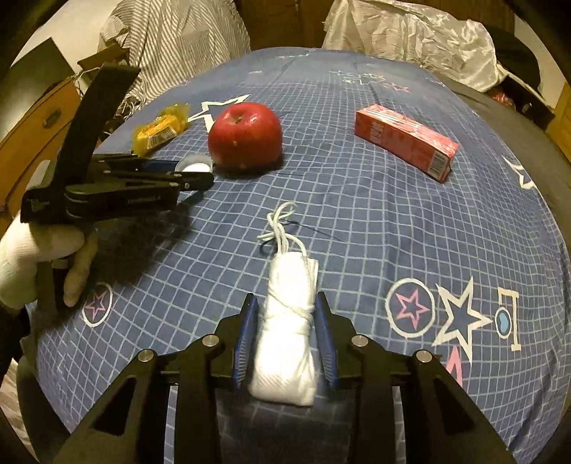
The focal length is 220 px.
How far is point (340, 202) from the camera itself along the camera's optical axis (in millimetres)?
180

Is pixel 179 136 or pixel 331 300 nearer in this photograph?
pixel 331 300

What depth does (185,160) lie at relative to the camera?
0.662 feet

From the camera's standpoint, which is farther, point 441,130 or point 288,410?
point 441,130

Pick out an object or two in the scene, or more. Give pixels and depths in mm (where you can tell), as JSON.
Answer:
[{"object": "white glove", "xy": [32, 264]}, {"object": "apple", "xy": [245, 136], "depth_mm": 173}, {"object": "cap", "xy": [195, 165], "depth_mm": 206}]

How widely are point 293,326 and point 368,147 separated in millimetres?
222

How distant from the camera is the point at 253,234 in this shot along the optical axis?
16.3 cm

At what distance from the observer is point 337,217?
6.74 inches

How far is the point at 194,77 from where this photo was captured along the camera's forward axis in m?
0.513

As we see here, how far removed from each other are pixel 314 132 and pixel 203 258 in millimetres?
204

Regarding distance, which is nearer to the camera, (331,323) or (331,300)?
(331,323)

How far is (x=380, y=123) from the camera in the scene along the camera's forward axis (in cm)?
21.5

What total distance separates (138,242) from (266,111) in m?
0.168

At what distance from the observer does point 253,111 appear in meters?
0.176

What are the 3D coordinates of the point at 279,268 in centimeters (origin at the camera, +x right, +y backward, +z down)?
(-0.3, -12.2, 1.3)

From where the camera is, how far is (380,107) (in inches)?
9.21

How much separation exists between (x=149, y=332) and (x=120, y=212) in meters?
0.081

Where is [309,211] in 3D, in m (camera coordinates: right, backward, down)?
(0.019, -0.176, -0.028)
